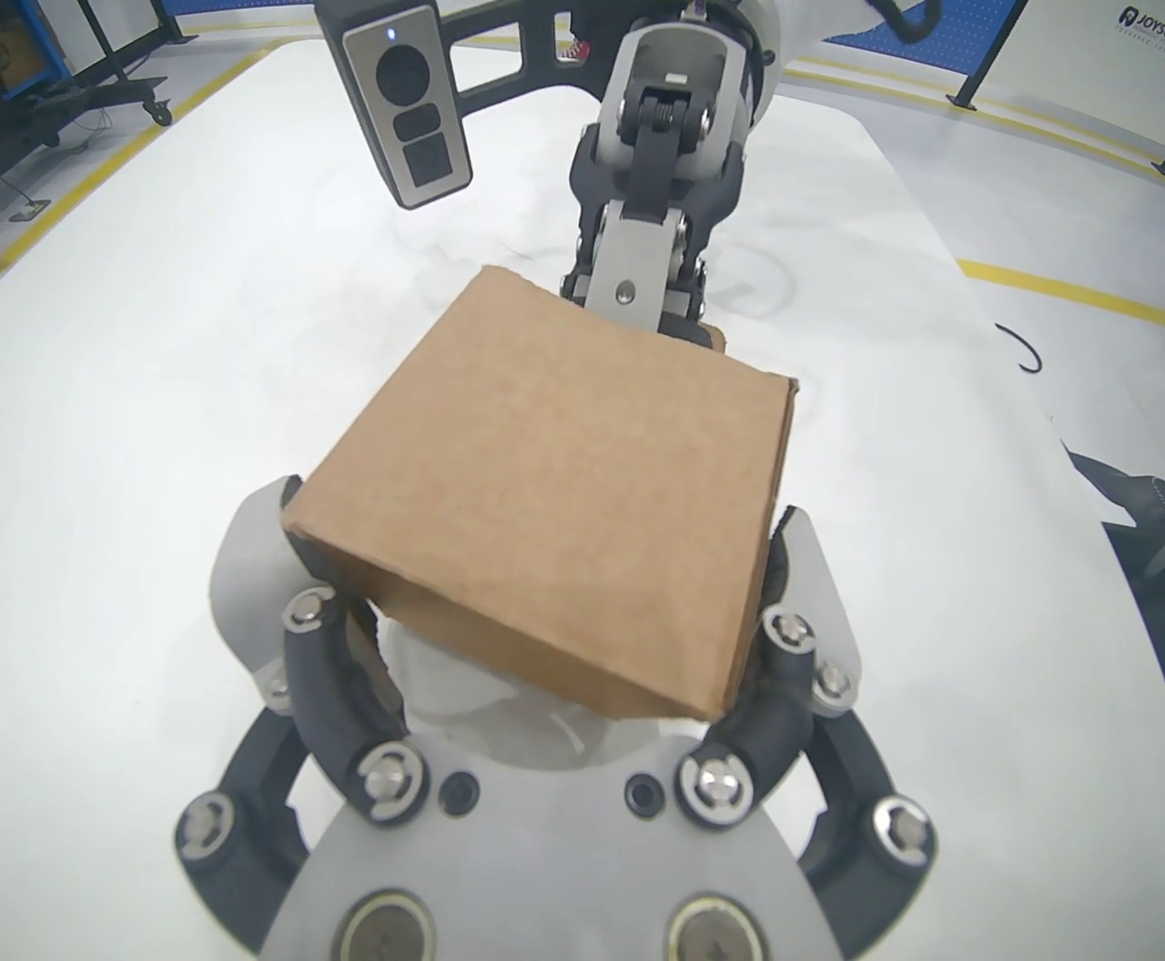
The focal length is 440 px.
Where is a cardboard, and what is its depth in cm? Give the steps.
Location: (556, 491)
Opposite edges: (358, 418), (762, 572)
Apparent span = √((762 − 358)² + (572 − 418)²) = 432 px
Actual span ≈ 8.9 cm
Depth = focal length × actual span / apparent span = 440 × 8.9 / 432 = 9.1 cm
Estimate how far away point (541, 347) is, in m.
0.10
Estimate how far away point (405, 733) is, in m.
0.07
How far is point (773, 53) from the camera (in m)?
0.15
